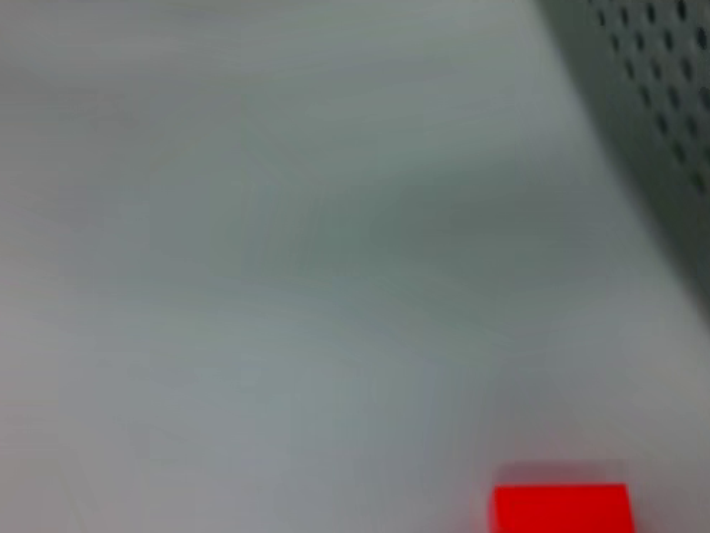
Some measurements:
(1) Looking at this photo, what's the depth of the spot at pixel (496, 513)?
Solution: Roughly 8.6 inches.
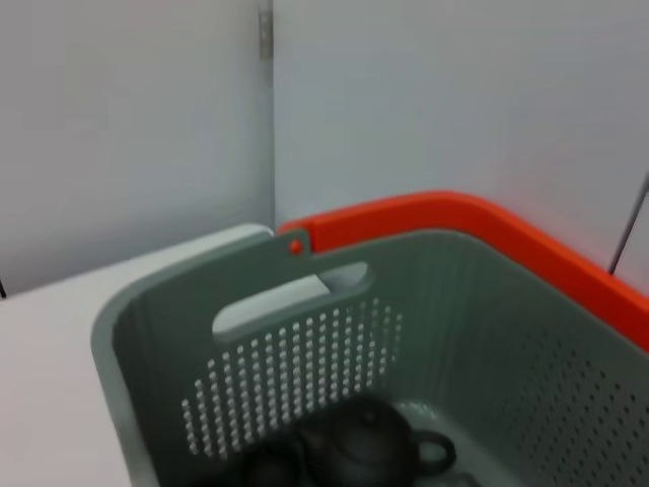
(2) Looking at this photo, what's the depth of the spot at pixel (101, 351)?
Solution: Roughly 11.2 inches.
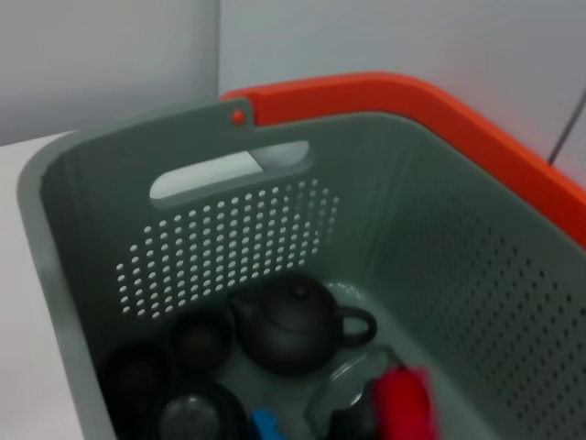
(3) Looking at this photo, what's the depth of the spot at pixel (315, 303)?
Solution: Roughly 16.0 inches.
